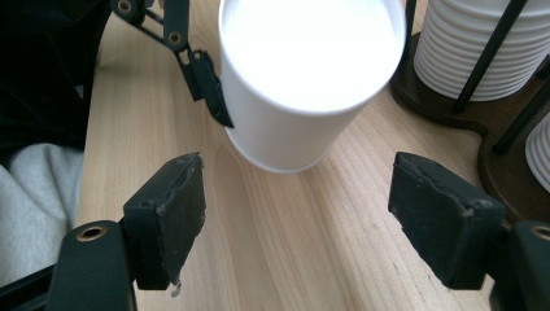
Now determine: the spot at pixel 78,101 or the spot at pixel 276,205, which is farther from the camera?
Answer: the spot at pixel 78,101
Is the spot at pixel 14,220 nearer than 33 centimetres to the camera or not? (yes/no)
Answer: yes
Is the camera closer to the spot at pixel 225,175 than to the spot at pixel 526,183? (yes/no)
Answer: no
For this image, determine the depth of the spot at pixel 510,160. Give it in cm.
Answer: About 16.9 centimetres from the camera.
Kindly provide the distance between the spot at pixel 276,205 and the spot at pixel 225,175. Give it in cm.
Answer: It's about 4.9 centimetres.
distance camera the spot at pixel 536,125
Give it in cm.
Answer: Maybe 17.7 centimetres.
The spot at pixel 536,125 to the spot at pixel 526,183, how far? Give it in cm.
Answer: roughly 4.4 centimetres
